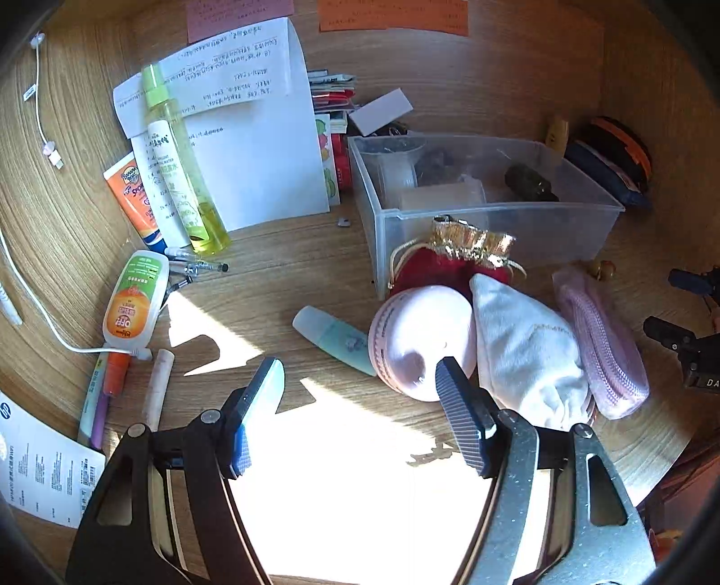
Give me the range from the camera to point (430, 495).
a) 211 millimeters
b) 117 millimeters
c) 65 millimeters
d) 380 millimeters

b) 117 millimeters

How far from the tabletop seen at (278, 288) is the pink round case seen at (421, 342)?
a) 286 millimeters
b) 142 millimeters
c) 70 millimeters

b) 142 millimeters

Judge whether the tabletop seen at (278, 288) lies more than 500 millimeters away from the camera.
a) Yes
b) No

b) No

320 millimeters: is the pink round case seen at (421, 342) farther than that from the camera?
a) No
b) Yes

a) No

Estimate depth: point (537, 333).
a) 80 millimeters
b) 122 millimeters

b) 122 millimeters

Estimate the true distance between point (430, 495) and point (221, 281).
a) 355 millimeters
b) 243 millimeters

b) 243 millimeters

